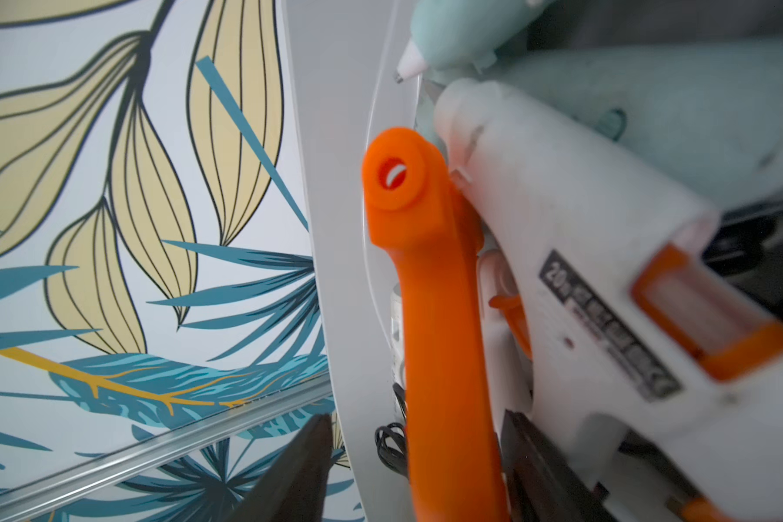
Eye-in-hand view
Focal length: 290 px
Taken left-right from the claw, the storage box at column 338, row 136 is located 56 mm left.
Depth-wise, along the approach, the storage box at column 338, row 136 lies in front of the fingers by 160 mm.
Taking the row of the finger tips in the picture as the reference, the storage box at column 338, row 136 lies above it.
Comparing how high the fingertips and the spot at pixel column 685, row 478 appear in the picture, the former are higher.
